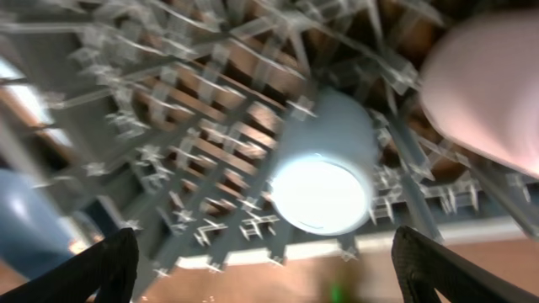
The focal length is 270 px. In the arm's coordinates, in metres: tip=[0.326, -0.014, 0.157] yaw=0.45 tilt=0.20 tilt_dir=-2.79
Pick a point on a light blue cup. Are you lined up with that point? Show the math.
Light blue cup: pixel (324, 180)
Going straight down, the gripper lands at: (288, 171)
Offset right in the image ≈ 0.019 m
Offset up in the image ≈ -0.002 m
Image right, in the arm's axes = (cos(yaw), sin(yaw)) = (cos(0.45), sin(0.45)) = (0.900, 0.435)
Image up, in the arm's axes = (-sin(yaw), cos(yaw)) = (-0.435, 0.900)
Move = offset right × image right + offset up × image up = 0.019 × (0.900, 0.435) + (-0.002) × (-0.435, 0.900) = (0.018, 0.006) m
Target = tip + move = (0.326, -0.014) + (0.018, 0.006) = (0.344, -0.008) m
Length of the move = √(0.018² + 0.006²) = 0.019 m
Lined up (within 0.02 m)? 0.019 < 0.02, so yes
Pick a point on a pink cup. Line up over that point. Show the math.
Pink cup: pixel (484, 93)
Going straight down, the gripper lands at: (288, 171)
Offset right in the image ≈ 0.083 m
Offset up in the image ≈ 0.047 m
Image right, in the arm's axes = (cos(yaw), sin(yaw)) = (cos(0.45), sin(0.45)) = (0.900, 0.435)
Image up, in the arm's axes = (-sin(yaw), cos(yaw)) = (-0.435, 0.900)
Move = offset right × image right + offset up × image up = 0.083 × (0.900, 0.435) + 0.047 × (-0.435, 0.900) = (0.054, 0.078) m
Target = tip + move = (0.326, -0.014) + (0.054, 0.078) = (0.380, 0.064) m
Length of the move = √(0.054² + 0.078²) = 0.095 m
Lined up before moving (within 0.02 m)? 0.095 ≥ 0.02, so no
